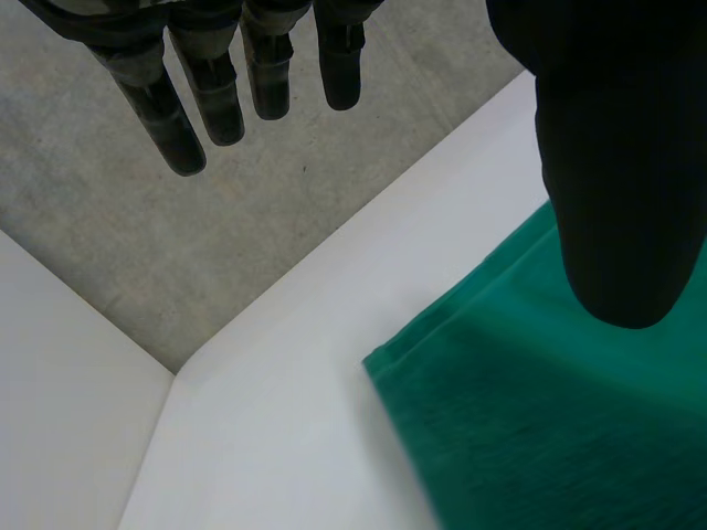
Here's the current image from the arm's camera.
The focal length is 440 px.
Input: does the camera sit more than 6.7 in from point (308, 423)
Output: Yes.
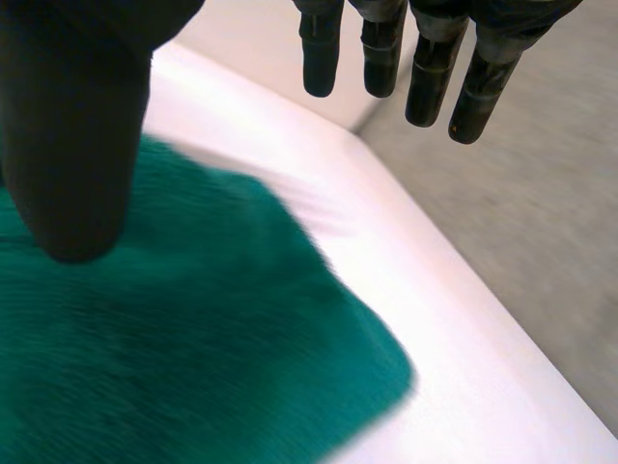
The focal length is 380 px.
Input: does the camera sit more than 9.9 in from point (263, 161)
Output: Yes.
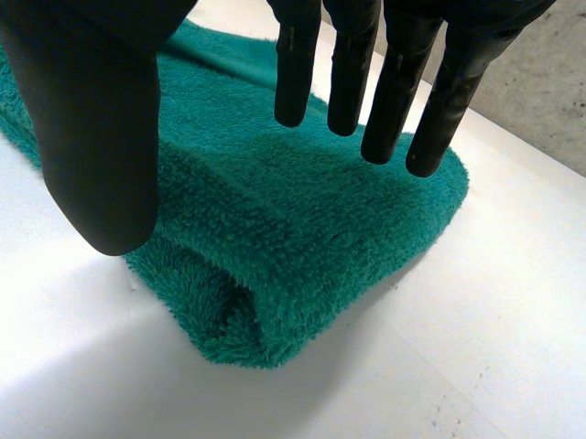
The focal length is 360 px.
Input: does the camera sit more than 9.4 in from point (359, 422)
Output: No.
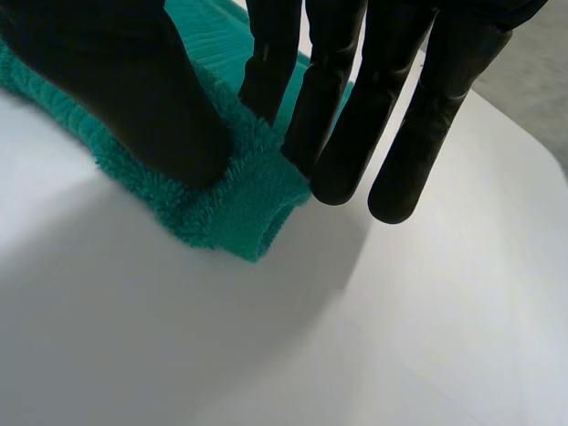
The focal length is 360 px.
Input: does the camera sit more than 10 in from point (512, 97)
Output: Yes.
